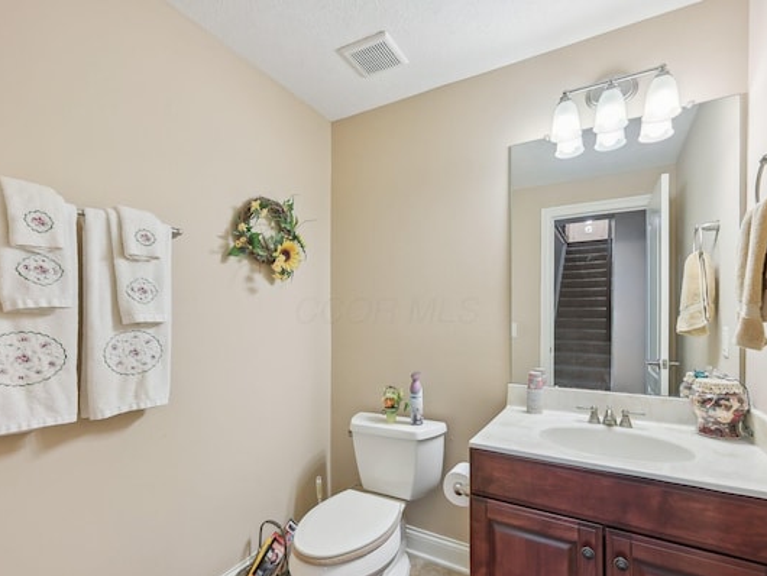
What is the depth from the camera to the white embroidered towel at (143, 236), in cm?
121.9
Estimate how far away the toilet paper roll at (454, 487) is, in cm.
139.5
